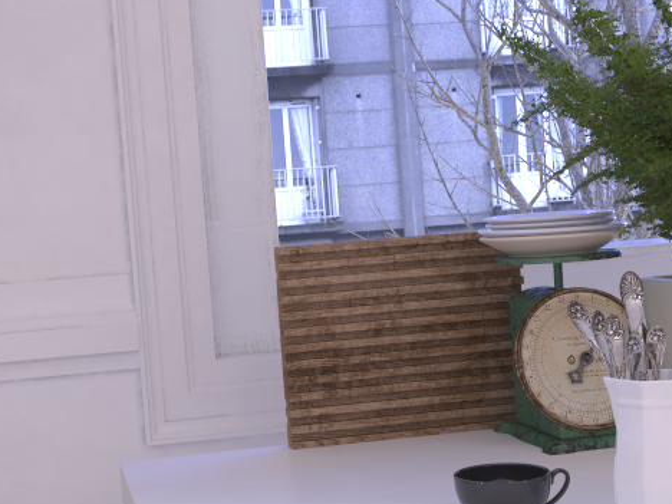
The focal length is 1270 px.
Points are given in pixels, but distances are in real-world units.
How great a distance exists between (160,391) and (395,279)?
0.42 m

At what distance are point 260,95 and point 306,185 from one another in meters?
3.40

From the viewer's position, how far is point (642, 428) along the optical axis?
97 cm

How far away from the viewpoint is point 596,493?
3.85 feet

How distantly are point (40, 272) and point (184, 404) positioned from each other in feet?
0.88

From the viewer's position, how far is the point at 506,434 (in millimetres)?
1490

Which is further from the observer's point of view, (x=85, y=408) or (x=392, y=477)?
(x=85, y=408)

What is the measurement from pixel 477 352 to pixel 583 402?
0.59ft

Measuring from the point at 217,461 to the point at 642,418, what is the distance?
0.60 meters

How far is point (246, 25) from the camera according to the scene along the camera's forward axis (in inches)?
71.2

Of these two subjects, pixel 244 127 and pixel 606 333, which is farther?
pixel 244 127

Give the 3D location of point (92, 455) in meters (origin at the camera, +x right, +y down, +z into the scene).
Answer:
(-0.34, 0.28, 1.73)

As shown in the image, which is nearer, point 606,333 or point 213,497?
point 606,333

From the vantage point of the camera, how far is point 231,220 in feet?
5.93

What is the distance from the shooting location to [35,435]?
1711 mm

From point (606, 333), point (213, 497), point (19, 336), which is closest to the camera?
point (606, 333)

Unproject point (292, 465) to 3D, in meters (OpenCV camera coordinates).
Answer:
(-0.05, 0.23, 1.38)

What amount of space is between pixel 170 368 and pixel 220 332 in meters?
0.10

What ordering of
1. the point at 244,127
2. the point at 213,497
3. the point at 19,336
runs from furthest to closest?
the point at 244,127 > the point at 19,336 > the point at 213,497

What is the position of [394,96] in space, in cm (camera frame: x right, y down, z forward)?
(24, -64, 529)

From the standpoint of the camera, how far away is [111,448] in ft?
5.70

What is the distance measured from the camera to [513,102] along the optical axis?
5411 mm

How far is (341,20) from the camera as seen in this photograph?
523cm
